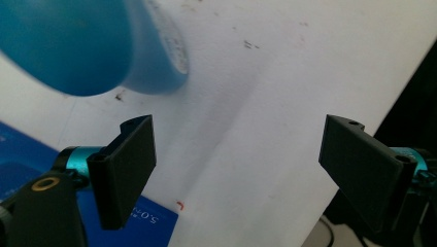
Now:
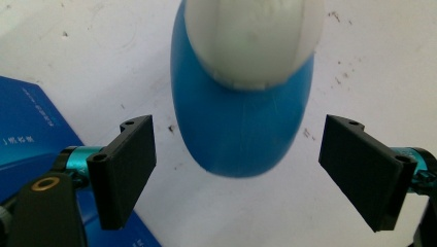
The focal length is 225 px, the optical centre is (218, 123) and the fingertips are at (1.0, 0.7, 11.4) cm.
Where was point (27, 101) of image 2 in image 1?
out of view
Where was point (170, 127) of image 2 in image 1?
[117, 96]
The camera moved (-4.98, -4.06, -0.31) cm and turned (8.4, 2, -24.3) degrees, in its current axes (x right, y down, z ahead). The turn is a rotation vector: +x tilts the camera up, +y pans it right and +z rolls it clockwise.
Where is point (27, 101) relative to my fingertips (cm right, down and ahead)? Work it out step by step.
Match in image 1: out of view, so can't triangulate
Depth by eye ≈ 20.5 cm
Right of the camera ≈ -17.7 cm
Down from the camera ≈ -2.1 cm
From the fingertips = (right, down, depth) − fingertips = (-17.7, -2.1, 20.5) − (1.0, 0.7, 11.4) = (-18.7, -2.8, 9.1) cm
Is that point where the fingertips would close? no
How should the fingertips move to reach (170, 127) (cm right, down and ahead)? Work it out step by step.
Match in image 1: (117, 96)
Lens distortion: small
Without the rotation = (117, 96) rotated by (-8.4, -2, 24.3) degrees = (123, 87)
Parallax in x = 123 − 170 = -47 px
Pixels from centre = 123 − 218 = -95 px
Depth = (focal length × move right − pixels from centre × move ahead) ÷ parallax = (225 × (-4.98) − (-95) × (-0.31)) ÷ (-47) = (-1120.5 − 29.45) ÷ (-47) = -1149.95 ÷ (-47) = 24.5 cm
Right of the camera = (x − centre x) × depth ÷ focal length = (170 − 218) × 24.5 ÷ 225 = -5.2 cm
Down from the camera = (y − centre y) × depth ÷ focal length = (127 − 123) × 24.5 ÷ 225 = 0.4 cm
From the fingertips = (right, down, depth) − fingertips = (-5.2, 0.4, 24.5) − (1.0, 0.7, 11.4) = (-6.2, -0.3, 13.1) cm
Is that point where the fingertips would close? no
